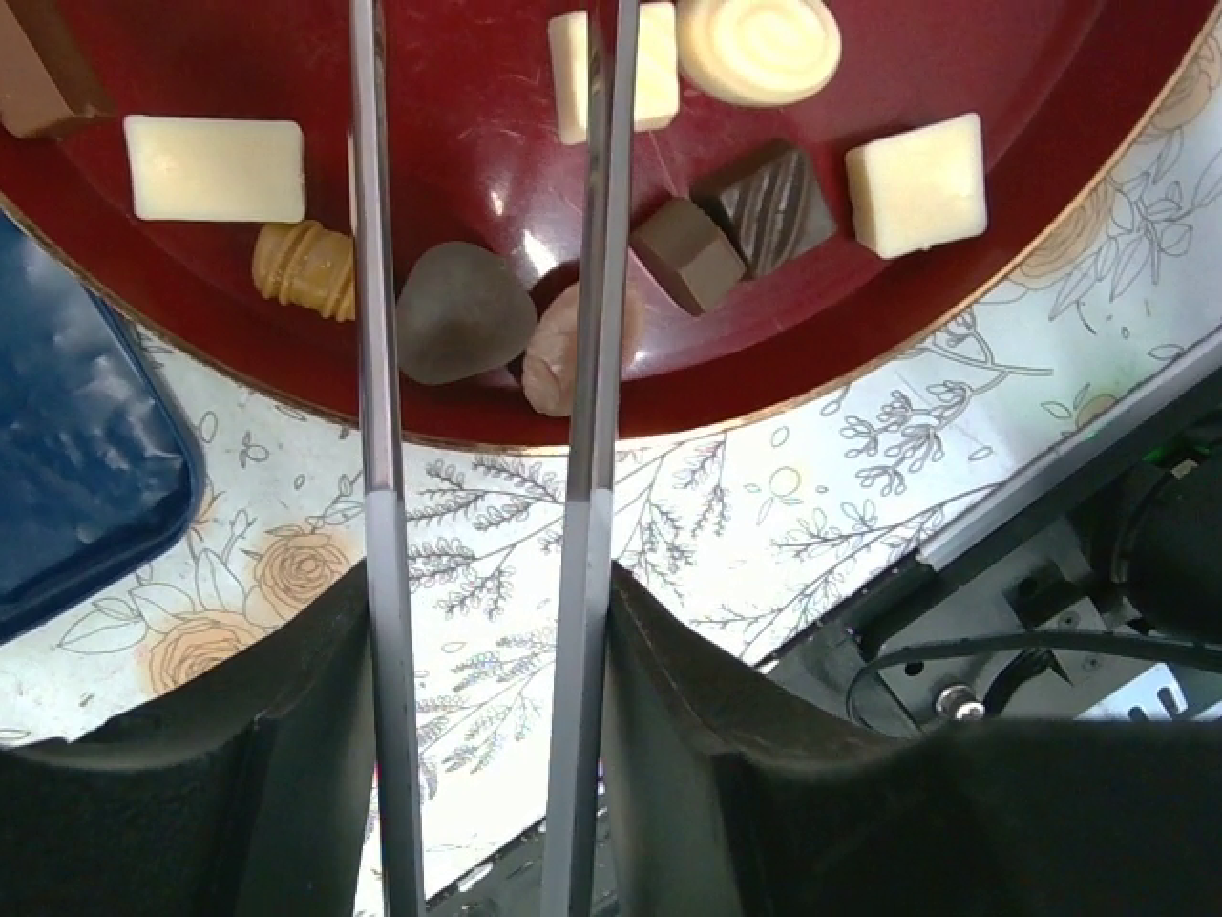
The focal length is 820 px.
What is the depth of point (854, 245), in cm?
21.0
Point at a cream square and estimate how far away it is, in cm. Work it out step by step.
Location: (216, 170)
Endpoints: (131, 167), (303, 171)
Size in the image = sqrt((303 - 131)^2 + (171 - 167)^2) = 172 px
Real size ≈ 3.6 cm
Depth = focal length * real size / size in the image = 820 * 3.6 / 172 = 17.2 cm
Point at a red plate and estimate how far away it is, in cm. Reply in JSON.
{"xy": [1058, 67], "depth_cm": 19.8}
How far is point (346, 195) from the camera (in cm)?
19.5
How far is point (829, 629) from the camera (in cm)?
25.3
